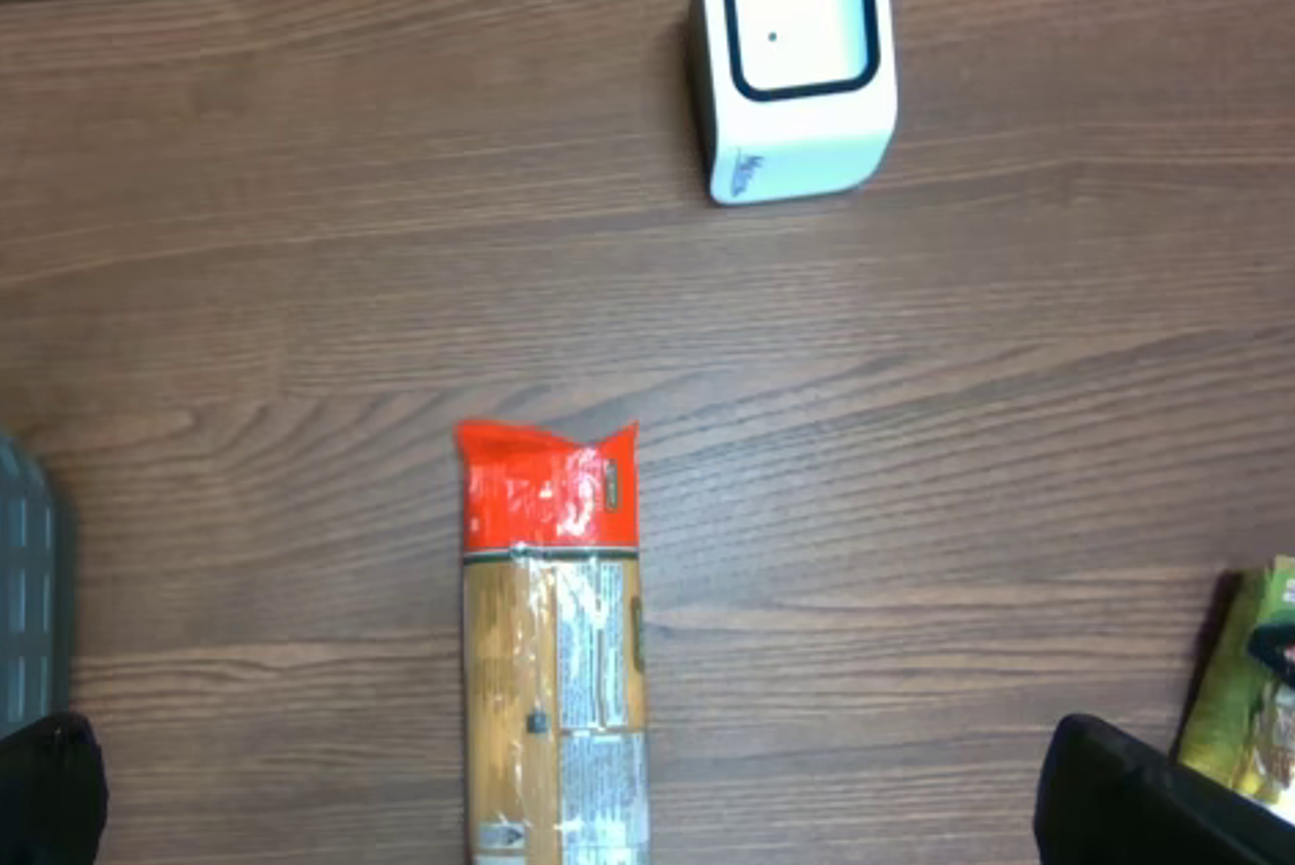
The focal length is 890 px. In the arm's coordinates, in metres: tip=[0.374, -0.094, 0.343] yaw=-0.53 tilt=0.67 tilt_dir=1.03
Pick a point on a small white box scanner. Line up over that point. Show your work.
Small white box scanner: pixel (791, 9)
Going straight down, the gripper lands at: (547, 676)
Error right in the picture ≈ 0.114 m
Error up in the picture ≈ 0.311 m
Picture right, in the arm's axes = (cos(yaw), sin(yaw)) = (cos(-0.53), sin(-0.53)) = (0.863, -0.506)
Picture up, in the arm's axes = (-sin(yaw), cos(yaw)) = (0.506, 0.863)
Move = error right · picture right + error up · picture up = 0.114 · (0.863, -0.506) + 0.311 · (0.506, 0.863) = (0.256, 0.211) m
Goal = tip + move = (0.374, -0.094) + (0.256, 0.211) = (0.630, 0.117) m
Distance to move = √(0.256² + 0.211²) = 0.332 m
Lined up to begin with (within 0.02 m)? 0.332 ≥ 0.02, so no
